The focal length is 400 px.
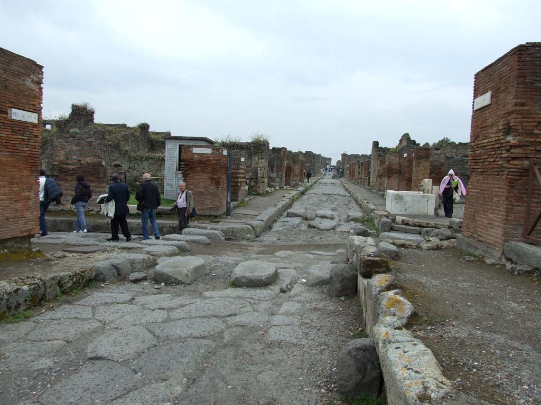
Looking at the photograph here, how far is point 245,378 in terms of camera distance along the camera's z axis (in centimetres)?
283

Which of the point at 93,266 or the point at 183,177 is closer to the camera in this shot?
the point at 93,266

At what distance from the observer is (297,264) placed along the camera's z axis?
663 centimetres

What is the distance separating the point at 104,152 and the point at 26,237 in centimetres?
609

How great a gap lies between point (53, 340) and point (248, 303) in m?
1.98

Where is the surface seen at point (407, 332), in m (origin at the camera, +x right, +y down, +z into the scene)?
(0.93, 0.89, 2.69)

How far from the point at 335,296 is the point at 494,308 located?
1.82m

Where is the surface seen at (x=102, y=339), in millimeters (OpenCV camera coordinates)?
(-1471, 1198, 3455)

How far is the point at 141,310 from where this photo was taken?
4.28m

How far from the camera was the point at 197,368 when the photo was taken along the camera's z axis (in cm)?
297

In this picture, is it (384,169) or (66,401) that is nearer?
(66,401)

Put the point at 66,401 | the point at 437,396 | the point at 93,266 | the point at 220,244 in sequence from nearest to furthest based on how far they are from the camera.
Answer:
the point at 437,396, the point at 66,401, the point at 93,266, the point at 220,244

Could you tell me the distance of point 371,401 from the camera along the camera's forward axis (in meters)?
2.49

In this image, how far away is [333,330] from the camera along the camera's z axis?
375 centimetres

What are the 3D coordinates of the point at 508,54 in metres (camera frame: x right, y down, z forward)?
(3.26, -2.03, 5.42)

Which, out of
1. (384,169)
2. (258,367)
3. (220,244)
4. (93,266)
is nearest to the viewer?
(258,367)

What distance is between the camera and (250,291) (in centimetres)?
508

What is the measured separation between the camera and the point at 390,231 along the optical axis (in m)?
10.0

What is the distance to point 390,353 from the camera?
7.70ft

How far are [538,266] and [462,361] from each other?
2.76 metres

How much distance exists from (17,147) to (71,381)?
4239mm

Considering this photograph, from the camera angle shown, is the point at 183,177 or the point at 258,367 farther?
the point at 183,177

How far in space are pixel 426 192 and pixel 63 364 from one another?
10.8 m
